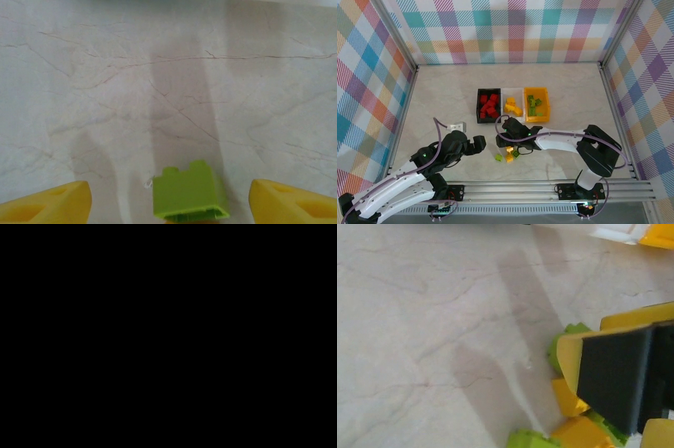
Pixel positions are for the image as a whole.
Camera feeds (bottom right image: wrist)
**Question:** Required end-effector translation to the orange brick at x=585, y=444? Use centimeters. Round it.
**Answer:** 8 to the right, 12 down, 11 forward

